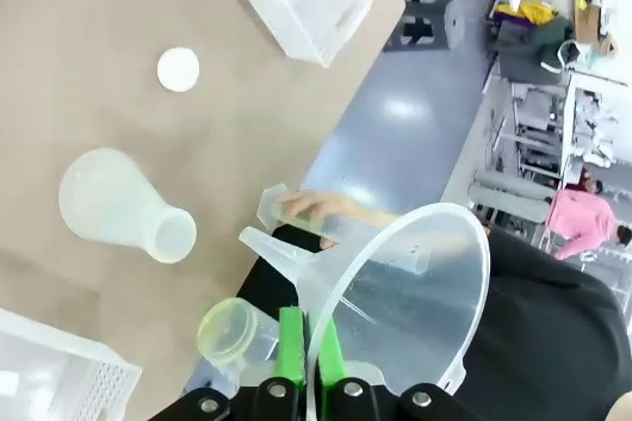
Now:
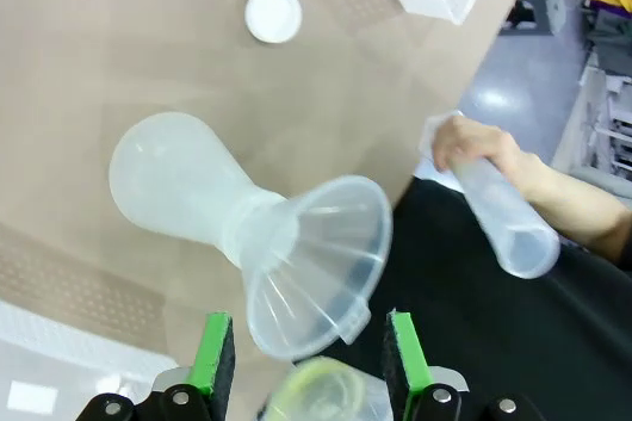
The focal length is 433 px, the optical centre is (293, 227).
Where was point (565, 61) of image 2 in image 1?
[466, 71]
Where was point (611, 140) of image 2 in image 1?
[517, 144]
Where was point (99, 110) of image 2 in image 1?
[51, 149]
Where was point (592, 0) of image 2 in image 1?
[495, 12]
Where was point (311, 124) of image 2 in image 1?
[210, 152]
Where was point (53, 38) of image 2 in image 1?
[17, 95]
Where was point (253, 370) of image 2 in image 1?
[174, 354]
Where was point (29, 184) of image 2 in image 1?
[0, 206]
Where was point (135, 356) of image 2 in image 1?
[81, 340]
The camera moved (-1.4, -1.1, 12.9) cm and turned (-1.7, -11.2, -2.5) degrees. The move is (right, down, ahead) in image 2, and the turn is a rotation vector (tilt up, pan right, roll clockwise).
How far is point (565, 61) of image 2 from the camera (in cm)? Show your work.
Match in image 1: (466, 71)
Lens distortion: too large to triangulate
Depth ≈ 266.3 cm
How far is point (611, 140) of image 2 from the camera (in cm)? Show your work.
Match in image 1: (517, 144)
Lens distortion: too large to triangulate
Depth ≈ 416.6 cm
